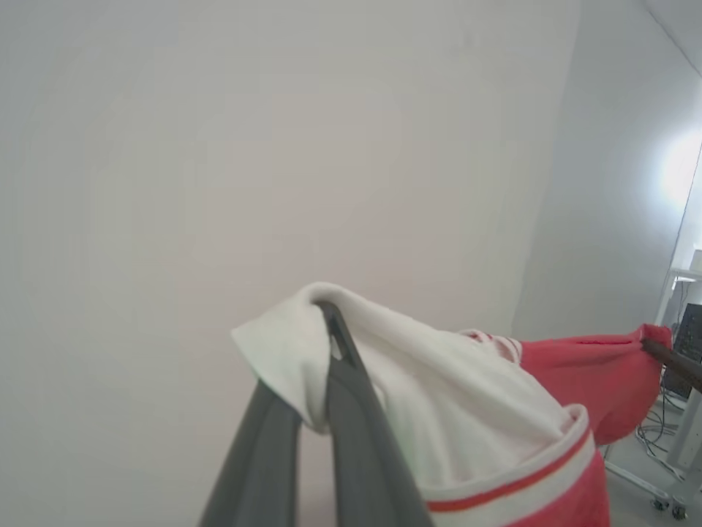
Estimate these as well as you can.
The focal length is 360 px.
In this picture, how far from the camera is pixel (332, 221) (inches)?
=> 14.4 inches
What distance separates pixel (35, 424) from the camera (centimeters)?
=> 24.2 centimeters
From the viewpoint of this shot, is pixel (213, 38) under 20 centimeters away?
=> nope
